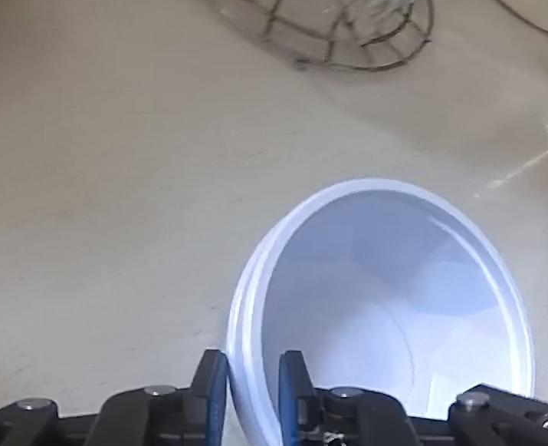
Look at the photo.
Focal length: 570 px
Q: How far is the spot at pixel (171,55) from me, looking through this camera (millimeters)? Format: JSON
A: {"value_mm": 262}
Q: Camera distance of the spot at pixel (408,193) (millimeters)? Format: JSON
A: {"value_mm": 193}
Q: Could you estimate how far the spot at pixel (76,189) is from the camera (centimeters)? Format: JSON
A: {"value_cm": 22.1}
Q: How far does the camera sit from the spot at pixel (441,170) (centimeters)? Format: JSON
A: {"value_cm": 30.3}
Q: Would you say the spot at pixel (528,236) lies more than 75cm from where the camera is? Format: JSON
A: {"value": false}
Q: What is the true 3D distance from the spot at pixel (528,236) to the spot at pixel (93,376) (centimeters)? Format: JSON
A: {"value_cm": 25.0}
